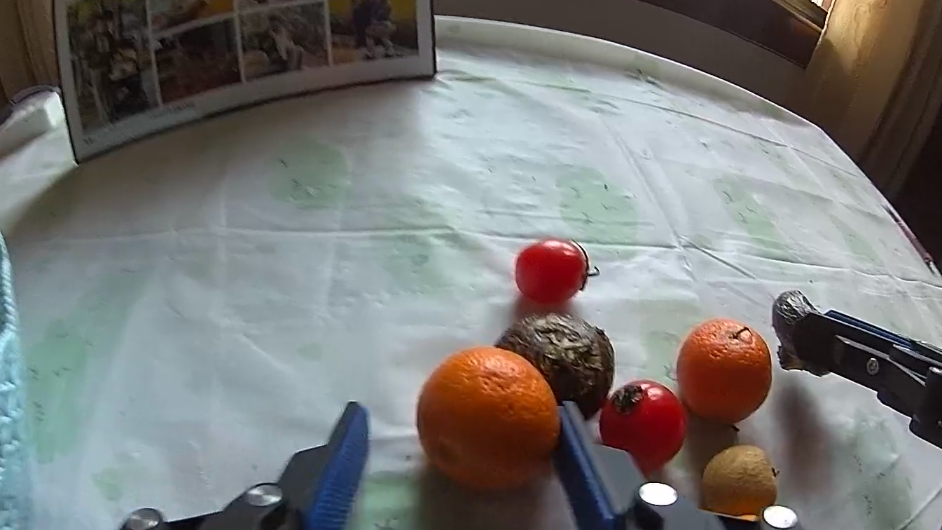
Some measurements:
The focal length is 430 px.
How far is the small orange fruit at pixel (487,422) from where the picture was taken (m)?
0.100 m
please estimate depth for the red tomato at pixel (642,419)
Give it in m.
0.115 m
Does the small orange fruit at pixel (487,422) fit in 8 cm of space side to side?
Yes
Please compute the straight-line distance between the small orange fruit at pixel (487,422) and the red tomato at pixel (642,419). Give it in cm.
4.9 cm
